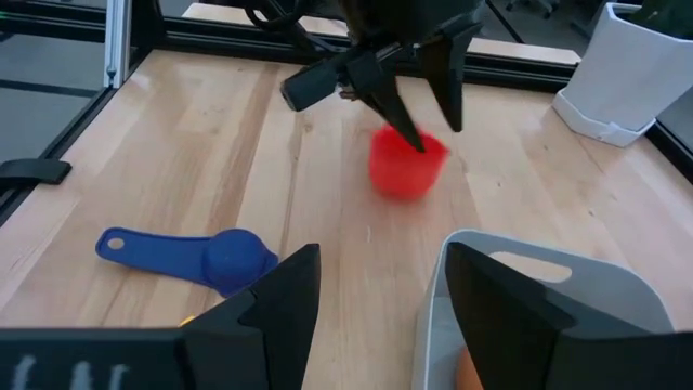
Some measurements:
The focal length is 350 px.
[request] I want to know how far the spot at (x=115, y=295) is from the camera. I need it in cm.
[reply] Somewhere near 25.4cm.
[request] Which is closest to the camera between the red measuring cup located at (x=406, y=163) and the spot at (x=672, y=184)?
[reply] It's the red measuring cup located at (x=406, y=163).
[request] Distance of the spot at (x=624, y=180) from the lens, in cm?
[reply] 41.6cm.
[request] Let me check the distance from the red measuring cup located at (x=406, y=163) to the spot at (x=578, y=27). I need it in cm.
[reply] Approximately 372.3cm.
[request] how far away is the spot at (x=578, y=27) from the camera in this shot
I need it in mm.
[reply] 3090mm from the camera.
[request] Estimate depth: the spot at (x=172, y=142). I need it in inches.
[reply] Its depth is about 14.6in.
